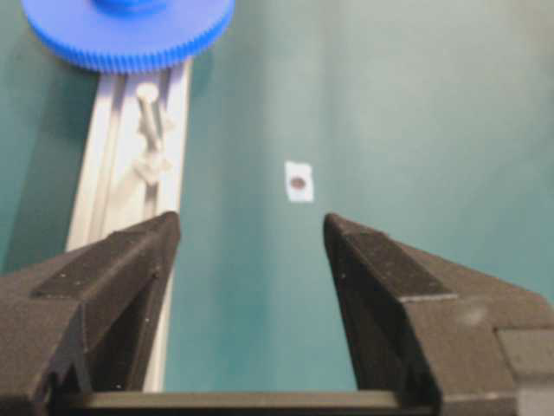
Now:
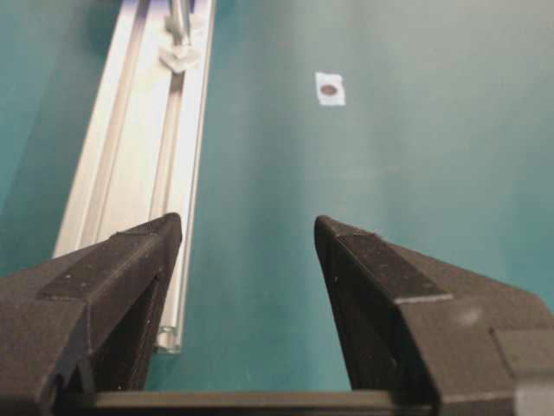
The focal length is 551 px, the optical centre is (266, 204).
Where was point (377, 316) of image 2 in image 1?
on the gripper
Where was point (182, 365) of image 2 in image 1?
out of view
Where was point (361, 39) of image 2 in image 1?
[331, 121]
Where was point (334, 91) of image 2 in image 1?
[303, 184]
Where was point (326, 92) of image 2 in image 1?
[296, 185]
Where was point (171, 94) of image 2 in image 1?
[146, 204]
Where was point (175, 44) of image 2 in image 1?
[148, 150]
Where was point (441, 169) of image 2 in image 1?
hidden
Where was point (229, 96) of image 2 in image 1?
[202, 192]
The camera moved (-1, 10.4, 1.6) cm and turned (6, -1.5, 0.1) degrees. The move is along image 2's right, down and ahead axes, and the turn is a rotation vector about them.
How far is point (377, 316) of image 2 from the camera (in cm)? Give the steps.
In image 1: it moves with the camera, so can't triangulate
Depth by eye: about 10.3 cm
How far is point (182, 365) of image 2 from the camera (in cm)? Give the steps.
In image 1: out of view, so can't triangulate
Depth by eye: about 25.8 cm
